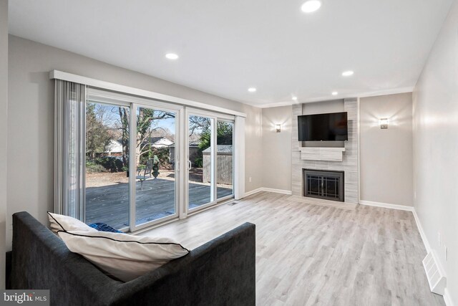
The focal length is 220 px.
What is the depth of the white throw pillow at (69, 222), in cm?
151.0
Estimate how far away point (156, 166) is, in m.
3.785
